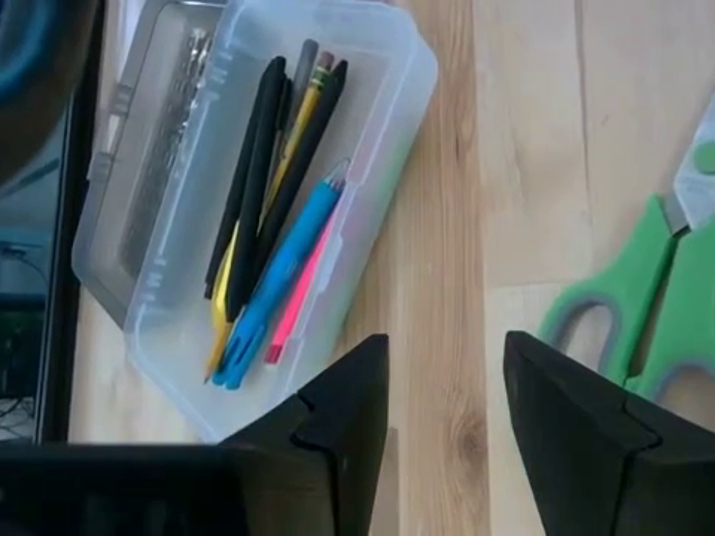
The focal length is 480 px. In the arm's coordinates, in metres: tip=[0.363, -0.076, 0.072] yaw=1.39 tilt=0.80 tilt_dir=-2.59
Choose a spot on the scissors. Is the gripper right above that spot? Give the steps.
Scissors: pixel (672, 253)
Spot straight below the gripper: (562, 362)
Offset right in the picture ~ 0.041 m
Offset up in the picture ~ 0.034 m
Picture right, in the arm's axes = (cos(yaw), sin(yaw)) = (cos(1.39), sin(1.39)) = (0.180, 0.984)
Picture up, in the arm's axes = (-sin(yaw), cos(yaw)) = (-0.984, 0.180)
Move = offset right * picture right + offset up * picture up = 0.041 * (0.180, 0.984) + 0.034 * (-0.984, 0.180) = (-0.026, 0.046) m
Target = tip + move = (0.363, -0.076) + (-0.026, 0.046) = (0.337, -0.030) m
Length of the move = sqrt((-0.026)**2 + 0.046**2) = 0.053 m
Lined up (within 0.02 m)? 0.053 >= 0.02, so no
